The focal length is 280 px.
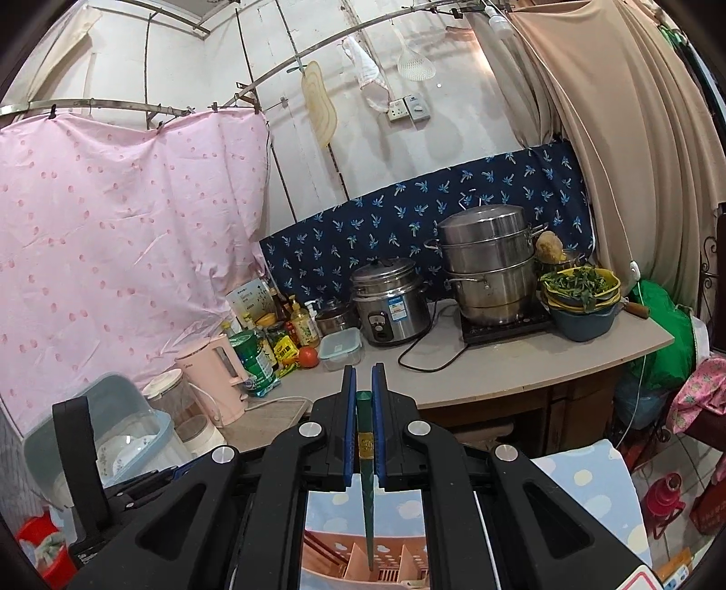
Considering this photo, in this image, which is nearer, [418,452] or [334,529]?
[418,452]

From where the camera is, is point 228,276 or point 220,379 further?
point 228,276

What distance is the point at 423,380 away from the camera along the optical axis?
2.326ft

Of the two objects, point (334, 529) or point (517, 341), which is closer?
point (334, 529)

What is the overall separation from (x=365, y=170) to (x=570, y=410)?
120.2cm

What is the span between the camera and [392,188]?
101.6cm

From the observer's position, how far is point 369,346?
1009 mm

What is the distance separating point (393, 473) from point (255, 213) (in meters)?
1.309

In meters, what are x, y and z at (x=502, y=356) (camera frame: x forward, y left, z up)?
(0.678, -0.367, -0.137)

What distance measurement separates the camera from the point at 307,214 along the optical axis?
1.255 meters

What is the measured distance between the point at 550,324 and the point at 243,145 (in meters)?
1.381

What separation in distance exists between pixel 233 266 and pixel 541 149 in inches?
52.60

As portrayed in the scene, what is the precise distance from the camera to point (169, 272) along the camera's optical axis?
0.768 m

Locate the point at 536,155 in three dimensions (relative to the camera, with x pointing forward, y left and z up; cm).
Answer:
(80.3, -64.3, 56.2)

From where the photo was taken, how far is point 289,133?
1129mm

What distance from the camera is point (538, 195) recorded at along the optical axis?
0.856 m

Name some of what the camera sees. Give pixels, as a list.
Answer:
- green chopstick [366,477]
- pink utensil holder [363,563]

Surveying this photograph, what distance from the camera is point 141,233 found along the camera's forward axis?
0.668m
